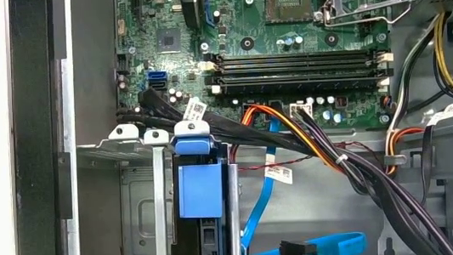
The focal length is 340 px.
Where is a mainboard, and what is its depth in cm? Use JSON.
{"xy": [234, 39], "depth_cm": 30.6}
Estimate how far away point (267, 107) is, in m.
0.268
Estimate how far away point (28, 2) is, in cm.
15.4
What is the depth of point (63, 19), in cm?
16.0
